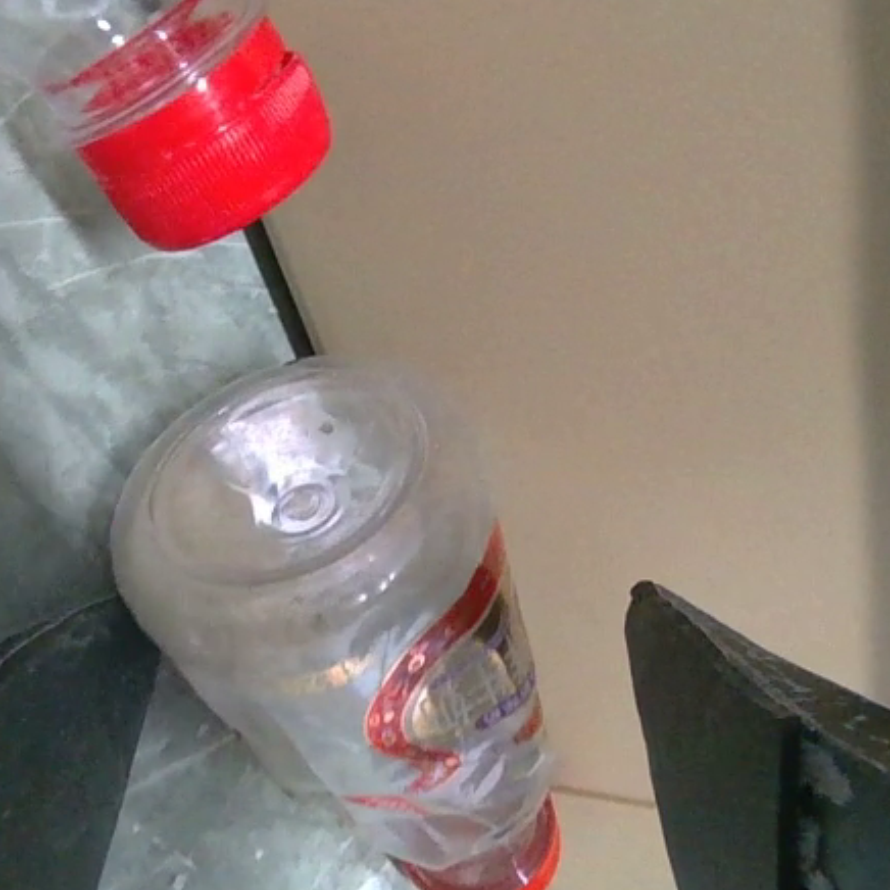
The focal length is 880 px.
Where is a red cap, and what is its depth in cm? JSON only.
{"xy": [201, 166], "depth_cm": 10.9}
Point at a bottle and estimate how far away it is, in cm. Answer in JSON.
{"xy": [309, 539], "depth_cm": 11.9}
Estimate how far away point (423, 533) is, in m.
0.119
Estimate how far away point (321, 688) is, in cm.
12.0
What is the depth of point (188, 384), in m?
0.164
